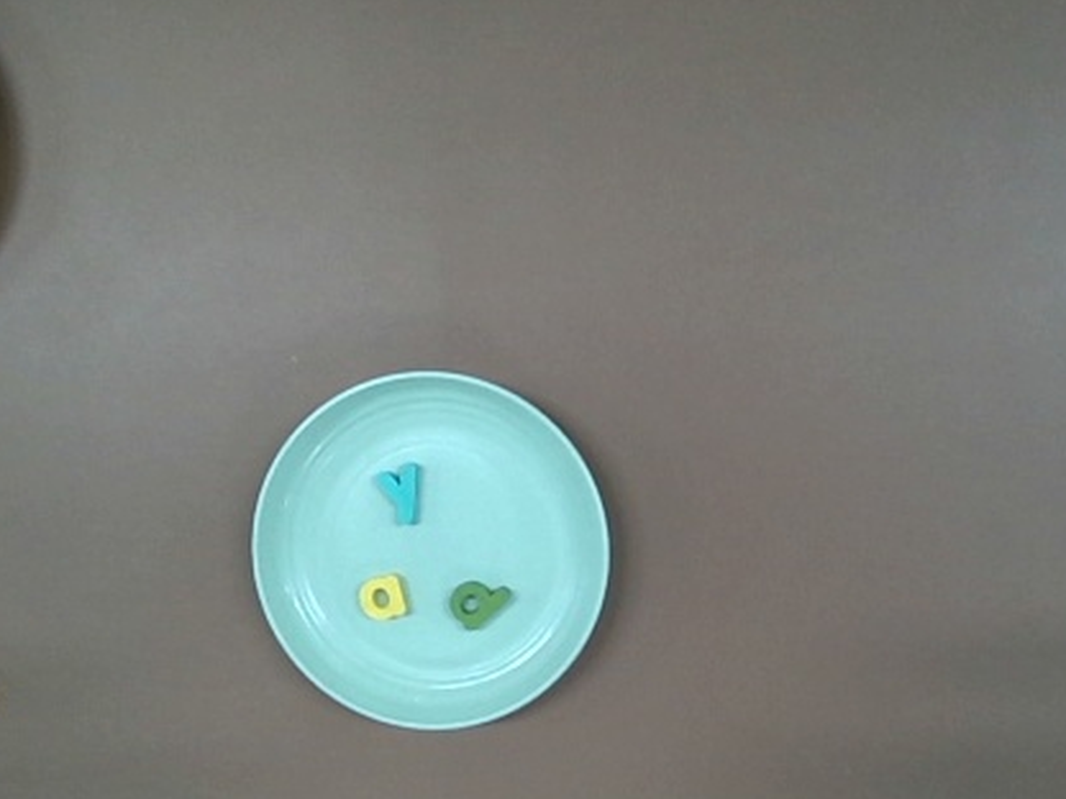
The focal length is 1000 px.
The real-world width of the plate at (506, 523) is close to 19.8 cm.
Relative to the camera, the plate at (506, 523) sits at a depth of 56.0 cm.
